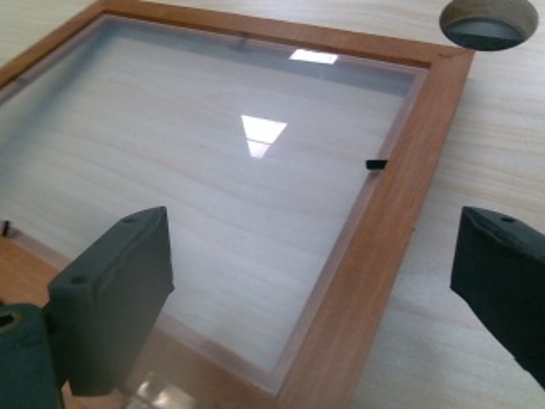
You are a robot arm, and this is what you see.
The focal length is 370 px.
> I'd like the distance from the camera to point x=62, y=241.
~19.8 cm
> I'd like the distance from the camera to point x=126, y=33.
~27.1 cm
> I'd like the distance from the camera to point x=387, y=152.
~17.5 cm
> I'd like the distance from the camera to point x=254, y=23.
~23.3 cm
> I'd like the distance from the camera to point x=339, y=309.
~9.4 cm
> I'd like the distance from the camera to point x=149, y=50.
~25.6 cm
